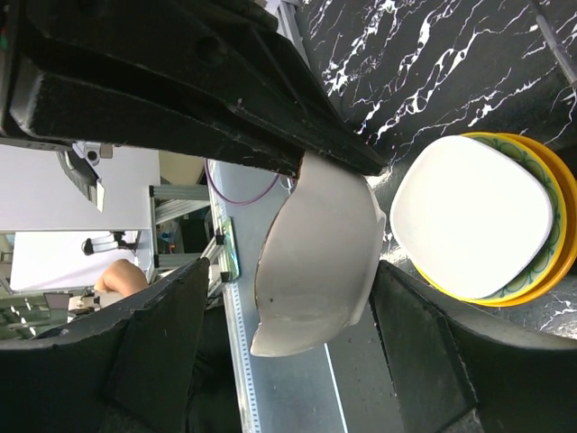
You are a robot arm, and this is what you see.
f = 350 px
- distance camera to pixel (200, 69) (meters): 0.109
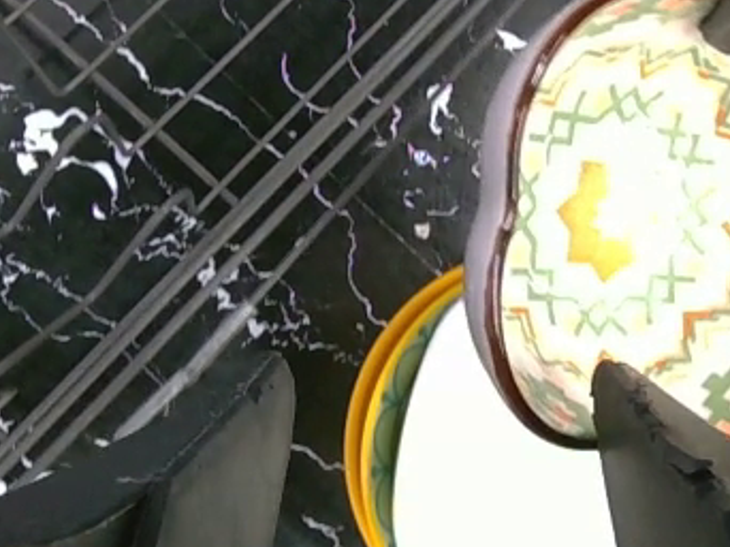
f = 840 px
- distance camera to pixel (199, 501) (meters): 0.098
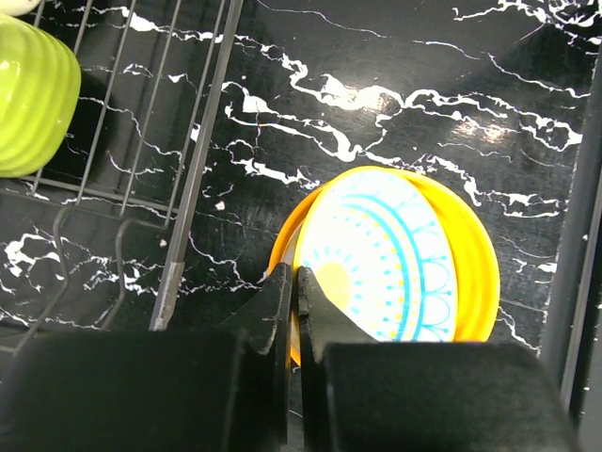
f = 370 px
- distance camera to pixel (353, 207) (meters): 0.202
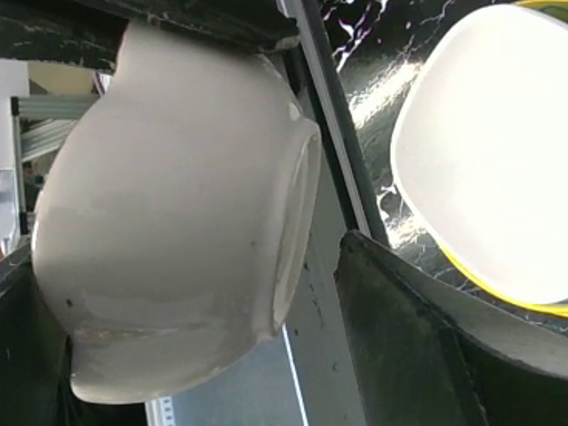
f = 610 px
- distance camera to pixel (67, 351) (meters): 0.123
